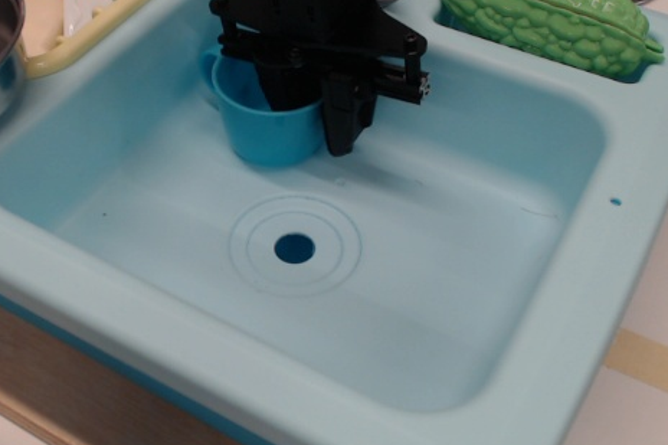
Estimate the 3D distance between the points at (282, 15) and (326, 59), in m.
0.03
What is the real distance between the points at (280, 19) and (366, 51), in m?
0.04
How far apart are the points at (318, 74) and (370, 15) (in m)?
0.04
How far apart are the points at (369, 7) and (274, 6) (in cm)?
4.2
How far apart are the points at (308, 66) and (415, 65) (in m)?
0.05
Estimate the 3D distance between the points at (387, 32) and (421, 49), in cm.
1.8
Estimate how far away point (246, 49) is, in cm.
39.9
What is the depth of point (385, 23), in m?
0.36
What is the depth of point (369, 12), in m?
0.37
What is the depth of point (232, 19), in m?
0.40
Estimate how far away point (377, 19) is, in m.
0.36
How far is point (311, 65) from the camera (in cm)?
38.3
